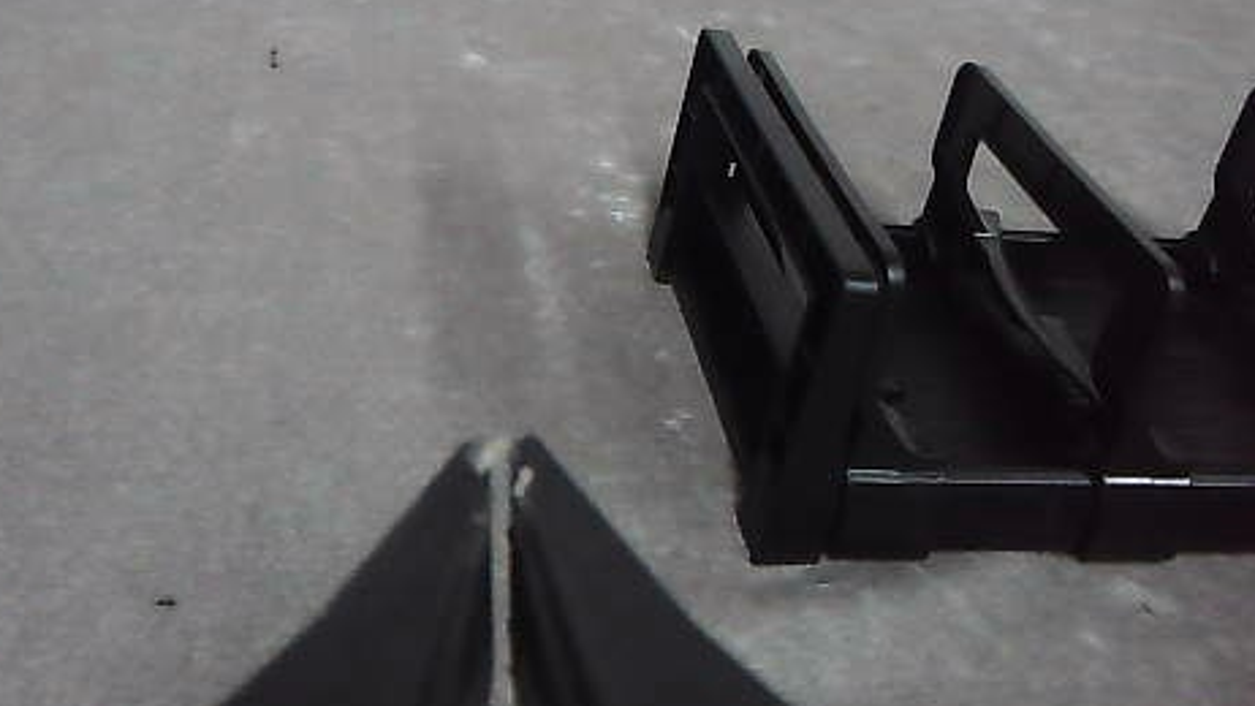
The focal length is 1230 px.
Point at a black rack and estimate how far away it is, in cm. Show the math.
Location: (1087, 386)
Endpoints: (999, 82), (999, 547)
Apparent size = 547 − 82 = 465 px
Real size ≈ 12.0 cm
Distance from the camera = focal length × real size ÷ apparent size = 1230 × 12.0 ÷ 465 = 31.7 cm
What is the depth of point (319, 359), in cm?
32.2
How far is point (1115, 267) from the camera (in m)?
0.276
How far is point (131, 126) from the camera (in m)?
0.412
